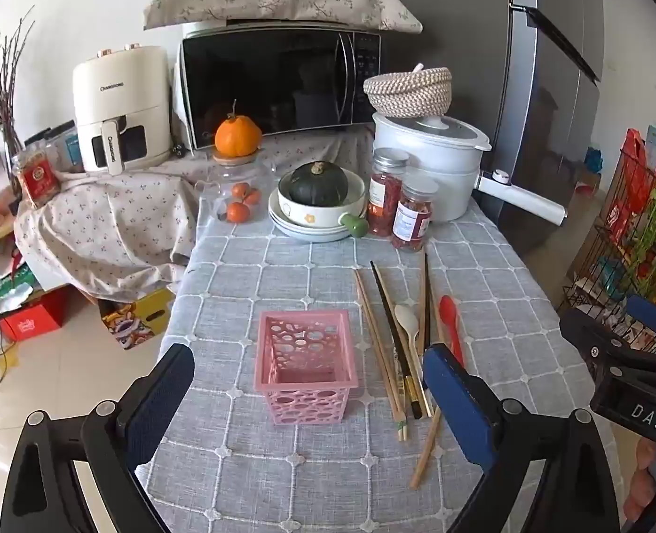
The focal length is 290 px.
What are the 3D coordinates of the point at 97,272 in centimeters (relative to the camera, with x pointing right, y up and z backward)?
(-54.3, -1.5, -52.4)

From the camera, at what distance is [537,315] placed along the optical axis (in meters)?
0.371

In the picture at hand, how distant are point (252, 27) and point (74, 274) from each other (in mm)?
665

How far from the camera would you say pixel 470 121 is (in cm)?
60.9

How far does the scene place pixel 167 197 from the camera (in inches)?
21.12

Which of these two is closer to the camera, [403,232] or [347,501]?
[347,501]

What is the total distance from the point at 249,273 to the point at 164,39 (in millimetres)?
659

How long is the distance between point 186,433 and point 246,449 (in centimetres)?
6.7

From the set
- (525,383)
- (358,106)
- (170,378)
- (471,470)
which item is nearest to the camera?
(170,378)

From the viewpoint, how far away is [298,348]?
0.281m

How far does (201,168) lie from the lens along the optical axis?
56.8 cm

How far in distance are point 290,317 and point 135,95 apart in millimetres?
568

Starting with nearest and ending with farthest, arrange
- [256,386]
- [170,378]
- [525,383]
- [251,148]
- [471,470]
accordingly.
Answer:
[170,378] → [256,386] → [471,470] → [525,383] → [251,148]

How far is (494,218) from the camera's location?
65.5 cm

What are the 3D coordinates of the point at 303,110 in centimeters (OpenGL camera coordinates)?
(-5.3, 35.6, -58.9)

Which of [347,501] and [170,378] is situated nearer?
[170,378]

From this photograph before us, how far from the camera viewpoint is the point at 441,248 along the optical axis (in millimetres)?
490

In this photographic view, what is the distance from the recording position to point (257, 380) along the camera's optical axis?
198 mm

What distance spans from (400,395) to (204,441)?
0.215 meters

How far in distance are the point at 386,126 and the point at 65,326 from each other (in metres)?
1.088

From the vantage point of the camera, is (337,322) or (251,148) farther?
(251,148)

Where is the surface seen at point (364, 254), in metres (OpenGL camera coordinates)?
(0.060, 0.019, -0.469)

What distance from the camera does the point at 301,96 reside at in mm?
565
